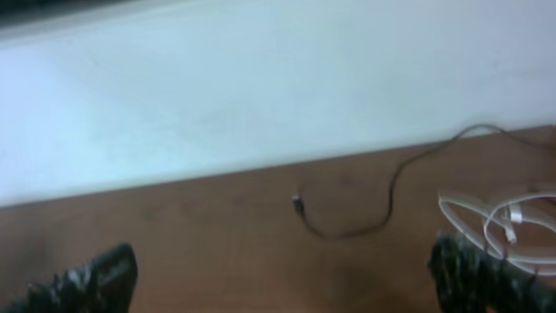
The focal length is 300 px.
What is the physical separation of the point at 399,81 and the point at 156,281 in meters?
0.567

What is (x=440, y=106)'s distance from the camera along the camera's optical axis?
0.616 meters

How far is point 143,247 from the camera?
0.529 meters

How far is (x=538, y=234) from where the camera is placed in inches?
17.08

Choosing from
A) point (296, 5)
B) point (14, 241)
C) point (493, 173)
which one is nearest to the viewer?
point (296, 5)

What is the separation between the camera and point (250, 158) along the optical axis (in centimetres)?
68.1

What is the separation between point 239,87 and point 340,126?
23.0cm

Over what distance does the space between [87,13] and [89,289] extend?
594mm

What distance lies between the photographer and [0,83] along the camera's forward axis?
1.871ft

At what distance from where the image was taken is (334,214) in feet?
1.720

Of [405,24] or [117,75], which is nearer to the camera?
[405,24]

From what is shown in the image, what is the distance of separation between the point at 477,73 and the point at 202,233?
0.607 meters

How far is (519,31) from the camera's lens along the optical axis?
1.749ft

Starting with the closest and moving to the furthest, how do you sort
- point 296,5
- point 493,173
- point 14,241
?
point 296,5 → point 493,173 → point 14,241

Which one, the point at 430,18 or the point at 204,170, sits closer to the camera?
the point at 430,18

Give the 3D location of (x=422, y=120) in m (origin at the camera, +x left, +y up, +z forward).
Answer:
(-0.309, 0.076, 0.635)

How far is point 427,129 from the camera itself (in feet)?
2.120

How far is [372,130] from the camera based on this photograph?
2.115ft

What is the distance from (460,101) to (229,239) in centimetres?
53.8

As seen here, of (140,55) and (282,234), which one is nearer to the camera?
(282,234)

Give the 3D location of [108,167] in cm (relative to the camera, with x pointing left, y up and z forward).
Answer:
(40.1, -2.6, 68.9)

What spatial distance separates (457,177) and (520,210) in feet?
0.351

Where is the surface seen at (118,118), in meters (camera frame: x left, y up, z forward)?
(0.338, 0.081, 0.617)
